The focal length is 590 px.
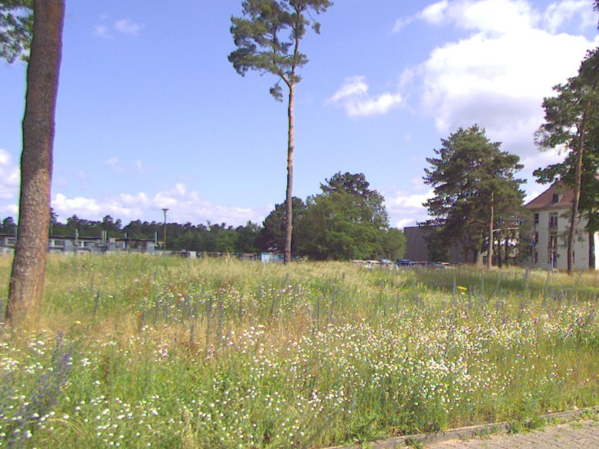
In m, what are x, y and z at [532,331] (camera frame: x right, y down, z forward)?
(2.75, 1.20, 6.69)

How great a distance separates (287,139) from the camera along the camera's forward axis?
45118 mm

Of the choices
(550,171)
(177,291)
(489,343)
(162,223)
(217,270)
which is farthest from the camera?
(550,171)

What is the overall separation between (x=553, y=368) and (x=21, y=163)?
9423 mm

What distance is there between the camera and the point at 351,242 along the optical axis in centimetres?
7444

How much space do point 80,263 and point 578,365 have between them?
24023mm

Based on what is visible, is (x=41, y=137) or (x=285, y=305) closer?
(x=41, y=137)

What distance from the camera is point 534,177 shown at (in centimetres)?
5919

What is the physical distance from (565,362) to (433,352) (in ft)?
7.07

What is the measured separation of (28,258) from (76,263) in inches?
608

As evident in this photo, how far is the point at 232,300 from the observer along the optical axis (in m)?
13.4

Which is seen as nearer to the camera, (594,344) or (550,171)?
(594,344)

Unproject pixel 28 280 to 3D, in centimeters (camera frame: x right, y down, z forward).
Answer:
(-483, 100, 1116)

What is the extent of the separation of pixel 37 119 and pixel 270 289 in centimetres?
591

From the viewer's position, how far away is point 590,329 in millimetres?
7017

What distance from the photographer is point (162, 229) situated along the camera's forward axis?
51.7 metres

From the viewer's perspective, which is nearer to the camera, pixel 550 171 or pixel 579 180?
pixel 579 180

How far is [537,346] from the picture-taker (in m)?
6.43

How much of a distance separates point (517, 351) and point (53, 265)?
23718 mm

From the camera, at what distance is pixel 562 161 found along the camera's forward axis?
187ft

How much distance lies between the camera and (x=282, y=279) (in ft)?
50.7

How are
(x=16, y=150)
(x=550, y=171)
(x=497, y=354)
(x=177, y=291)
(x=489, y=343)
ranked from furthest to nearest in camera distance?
(x=550, y=171)
(x=177, y=291)
(x=16, y=150)
(x=489, y=343)
(x=497, y=354)

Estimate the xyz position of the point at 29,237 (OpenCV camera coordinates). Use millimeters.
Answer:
(-4792, 246, 11179)
